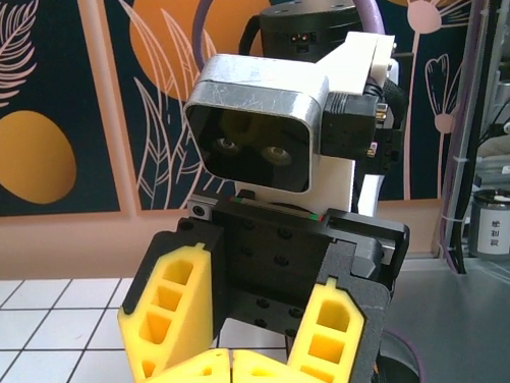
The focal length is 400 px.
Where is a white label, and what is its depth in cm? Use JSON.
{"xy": [496, 222], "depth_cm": 68.1}
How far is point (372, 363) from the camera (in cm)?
12.6
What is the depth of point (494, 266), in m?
0.695
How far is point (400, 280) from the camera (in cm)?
69.1
